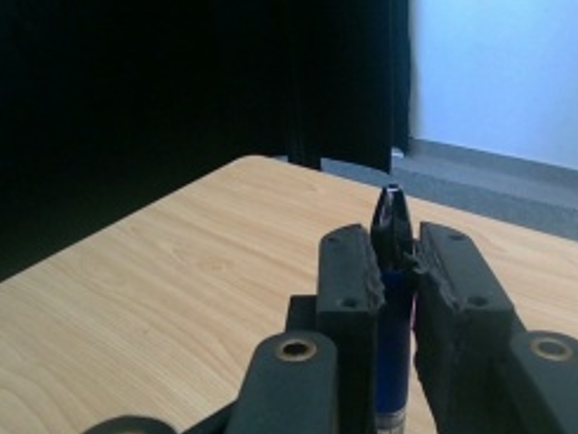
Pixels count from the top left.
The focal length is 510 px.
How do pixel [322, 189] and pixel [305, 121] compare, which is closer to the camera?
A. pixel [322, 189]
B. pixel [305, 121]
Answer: A
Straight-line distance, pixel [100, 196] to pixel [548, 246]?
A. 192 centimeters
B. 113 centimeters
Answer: B
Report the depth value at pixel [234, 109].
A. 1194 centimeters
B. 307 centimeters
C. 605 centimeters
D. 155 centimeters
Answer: D
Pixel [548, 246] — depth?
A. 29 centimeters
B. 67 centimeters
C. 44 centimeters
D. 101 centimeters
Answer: C
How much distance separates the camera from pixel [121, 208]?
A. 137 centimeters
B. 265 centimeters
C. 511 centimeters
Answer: A
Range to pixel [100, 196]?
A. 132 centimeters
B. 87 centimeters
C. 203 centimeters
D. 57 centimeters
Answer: A
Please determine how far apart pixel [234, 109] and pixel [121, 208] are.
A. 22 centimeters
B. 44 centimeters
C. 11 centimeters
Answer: B
